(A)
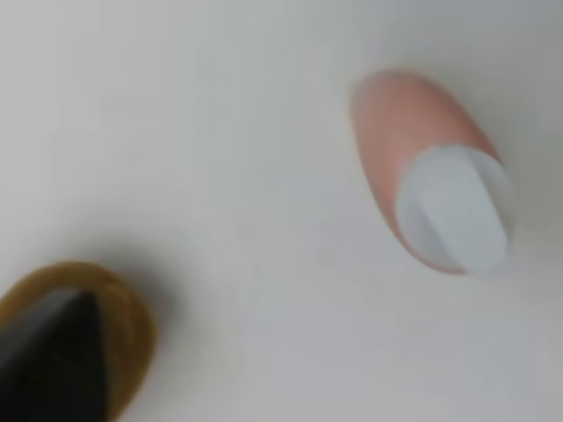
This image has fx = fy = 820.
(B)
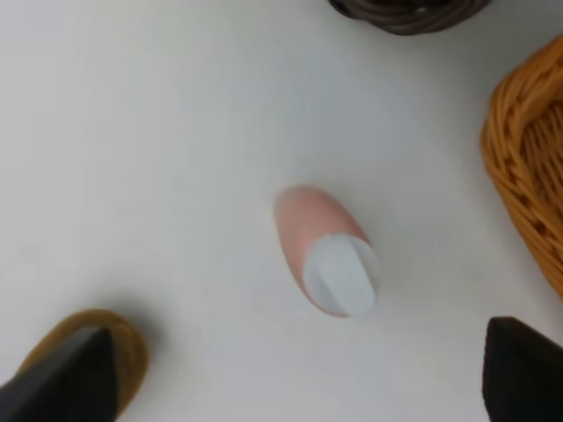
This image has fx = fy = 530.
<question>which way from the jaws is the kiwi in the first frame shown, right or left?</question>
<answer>Left</answer>
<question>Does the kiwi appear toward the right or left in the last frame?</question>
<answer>Left</answer>
